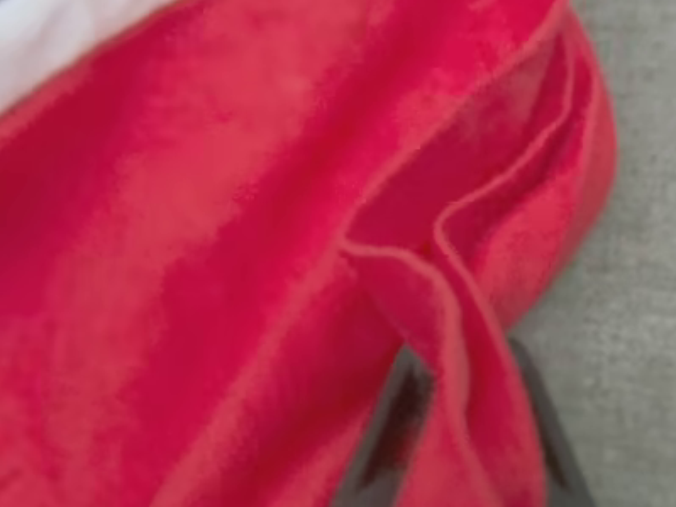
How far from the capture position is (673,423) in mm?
91

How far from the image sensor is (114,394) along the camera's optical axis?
4.07 inches

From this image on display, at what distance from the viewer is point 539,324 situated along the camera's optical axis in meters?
0.102

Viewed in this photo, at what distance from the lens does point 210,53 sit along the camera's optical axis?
122mm

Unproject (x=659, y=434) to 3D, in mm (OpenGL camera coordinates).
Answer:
(37, -21, -91)

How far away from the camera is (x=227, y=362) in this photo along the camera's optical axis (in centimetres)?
10.3

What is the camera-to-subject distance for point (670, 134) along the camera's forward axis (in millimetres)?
111

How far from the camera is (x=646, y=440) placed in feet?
0.299

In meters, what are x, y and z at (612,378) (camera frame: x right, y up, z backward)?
(0.033, -0.015, -0.096)

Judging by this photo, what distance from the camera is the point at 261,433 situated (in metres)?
0.092

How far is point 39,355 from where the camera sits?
0.109m

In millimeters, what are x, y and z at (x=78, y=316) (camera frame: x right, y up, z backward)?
(-32, -8, -110)
